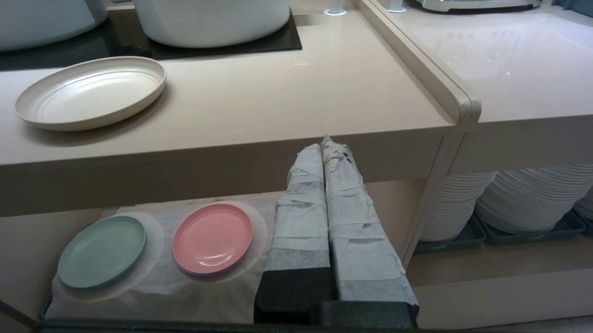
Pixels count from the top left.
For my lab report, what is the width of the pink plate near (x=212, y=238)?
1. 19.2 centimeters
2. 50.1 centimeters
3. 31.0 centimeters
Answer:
1.
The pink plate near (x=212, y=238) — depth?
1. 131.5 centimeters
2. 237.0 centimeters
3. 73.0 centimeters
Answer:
3.
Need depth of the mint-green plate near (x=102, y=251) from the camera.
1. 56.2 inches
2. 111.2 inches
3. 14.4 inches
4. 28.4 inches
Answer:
4.
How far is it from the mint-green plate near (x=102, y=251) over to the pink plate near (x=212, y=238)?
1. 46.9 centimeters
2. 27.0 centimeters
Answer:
2.
